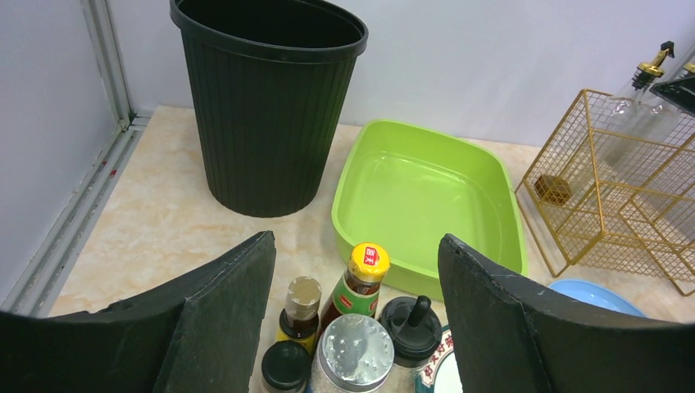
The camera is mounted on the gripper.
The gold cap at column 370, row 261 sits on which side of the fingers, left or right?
Confirmed: right.
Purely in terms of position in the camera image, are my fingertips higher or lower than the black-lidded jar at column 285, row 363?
In the camera image, the fingertips appear higher than the black-lidded jar at column 285, row 363.
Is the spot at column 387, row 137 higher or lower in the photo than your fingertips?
In the photo, the spot at column 387, row 137 appears higher than the fingertips.
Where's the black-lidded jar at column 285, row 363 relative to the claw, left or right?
Left, that's it.
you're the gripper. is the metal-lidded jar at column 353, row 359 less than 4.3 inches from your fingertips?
No.
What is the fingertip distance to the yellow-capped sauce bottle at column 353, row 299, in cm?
Close to 16.2 centimetres.
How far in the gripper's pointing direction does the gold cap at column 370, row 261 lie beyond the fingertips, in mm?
Approximately 60 millimetres.
